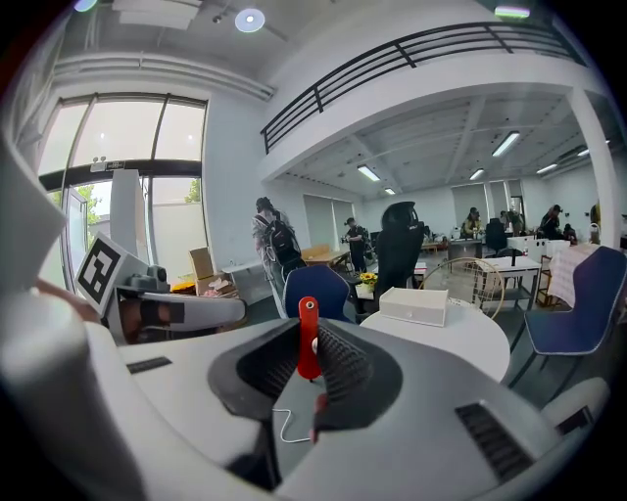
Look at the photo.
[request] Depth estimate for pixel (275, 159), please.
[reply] 2.49m
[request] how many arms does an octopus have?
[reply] an octopus has eight arms.
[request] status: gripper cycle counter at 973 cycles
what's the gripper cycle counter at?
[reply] the gripper cycle counter is at 973 cycles.
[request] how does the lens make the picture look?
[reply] curved and wide, with dark corners
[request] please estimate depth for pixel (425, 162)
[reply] 3.07m
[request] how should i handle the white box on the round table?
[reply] hold it by both sides and lift it gently so it doesn't get crushed.
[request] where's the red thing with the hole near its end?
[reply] between the black gripper fingers
